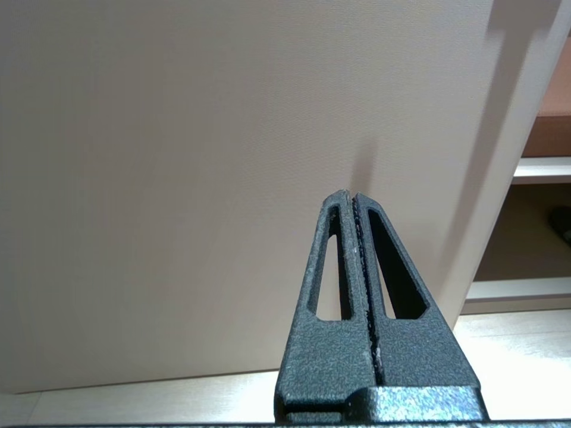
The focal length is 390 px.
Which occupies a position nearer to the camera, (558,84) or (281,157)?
(281,157)

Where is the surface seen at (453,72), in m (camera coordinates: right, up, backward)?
(0.198, 0.166, -0.440)

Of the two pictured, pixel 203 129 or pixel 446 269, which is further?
pixel 446 269

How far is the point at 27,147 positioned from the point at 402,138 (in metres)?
0.461

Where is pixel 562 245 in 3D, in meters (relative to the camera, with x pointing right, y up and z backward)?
(0.745, -0.084, -0.973)

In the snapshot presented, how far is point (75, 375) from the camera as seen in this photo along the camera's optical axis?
819 millimetres

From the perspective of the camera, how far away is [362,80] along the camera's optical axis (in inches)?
17.51

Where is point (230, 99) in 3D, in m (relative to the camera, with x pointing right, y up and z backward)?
(-0.063, 0.133, -0.456)

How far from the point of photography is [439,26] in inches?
16.06

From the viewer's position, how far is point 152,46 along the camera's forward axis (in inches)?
16.42

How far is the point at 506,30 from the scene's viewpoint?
41.0cm

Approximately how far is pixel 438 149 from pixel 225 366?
2.013 ft

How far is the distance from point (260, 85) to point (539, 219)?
97.9 centimetres

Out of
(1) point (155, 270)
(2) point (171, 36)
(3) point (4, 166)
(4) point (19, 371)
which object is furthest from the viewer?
(4) point (19, 371)

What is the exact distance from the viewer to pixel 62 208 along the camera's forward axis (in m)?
0.546

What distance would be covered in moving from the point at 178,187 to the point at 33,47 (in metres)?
0.212

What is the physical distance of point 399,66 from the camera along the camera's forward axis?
0.435 metres

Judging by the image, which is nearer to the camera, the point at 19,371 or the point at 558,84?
the point at 558,84

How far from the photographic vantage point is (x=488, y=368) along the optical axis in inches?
31.69

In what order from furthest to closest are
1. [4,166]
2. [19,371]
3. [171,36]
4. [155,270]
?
[19,371] > [155,270] > [4,166] > [171,36]

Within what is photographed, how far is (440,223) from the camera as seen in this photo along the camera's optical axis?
0.591m

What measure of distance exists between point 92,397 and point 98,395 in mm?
12

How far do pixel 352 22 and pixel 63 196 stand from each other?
1.397 feet
